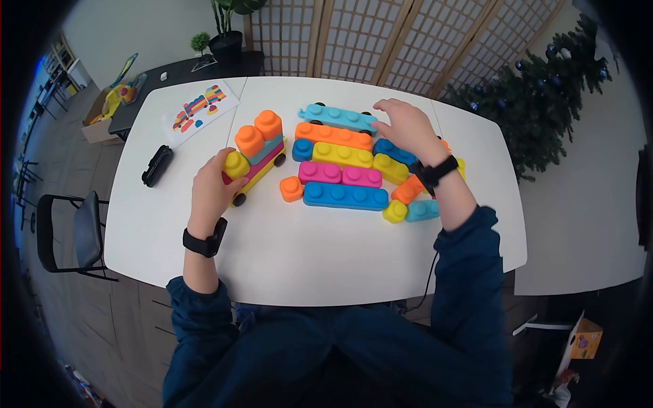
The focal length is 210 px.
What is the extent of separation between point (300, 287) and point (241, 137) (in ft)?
1.015

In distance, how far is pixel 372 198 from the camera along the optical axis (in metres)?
0.426

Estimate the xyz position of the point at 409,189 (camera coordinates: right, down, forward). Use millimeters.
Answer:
(171, -18, 444)

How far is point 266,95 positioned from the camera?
51.0 cm

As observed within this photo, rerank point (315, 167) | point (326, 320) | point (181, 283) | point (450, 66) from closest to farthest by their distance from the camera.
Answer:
point (181, 283) → point (326, 320) → point (315, 167) → point (450, 66)

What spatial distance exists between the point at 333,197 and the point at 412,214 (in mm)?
179

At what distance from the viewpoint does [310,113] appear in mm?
466

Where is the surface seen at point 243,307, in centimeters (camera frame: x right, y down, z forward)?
(-21.6, 26.7, 42.9)

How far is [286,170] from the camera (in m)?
0.449

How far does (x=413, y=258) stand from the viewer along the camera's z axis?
0.443 m

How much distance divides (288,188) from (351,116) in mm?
233

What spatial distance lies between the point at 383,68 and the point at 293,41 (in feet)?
1.806

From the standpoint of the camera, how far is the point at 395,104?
1.066 feet

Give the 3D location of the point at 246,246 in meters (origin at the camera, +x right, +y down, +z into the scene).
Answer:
(-0.178, 0.101, 0.403)

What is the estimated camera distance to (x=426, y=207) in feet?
1.427

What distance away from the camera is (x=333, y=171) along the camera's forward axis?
42.7cm

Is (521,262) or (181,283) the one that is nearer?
(181,283)

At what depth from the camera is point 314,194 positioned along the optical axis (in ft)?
1.345

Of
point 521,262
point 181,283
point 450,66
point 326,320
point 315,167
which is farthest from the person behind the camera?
point 450,66

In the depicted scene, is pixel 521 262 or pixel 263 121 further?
pixel 521 262

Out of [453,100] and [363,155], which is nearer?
[363,155]

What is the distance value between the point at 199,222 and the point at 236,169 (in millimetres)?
117

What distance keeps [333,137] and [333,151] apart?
36 mm
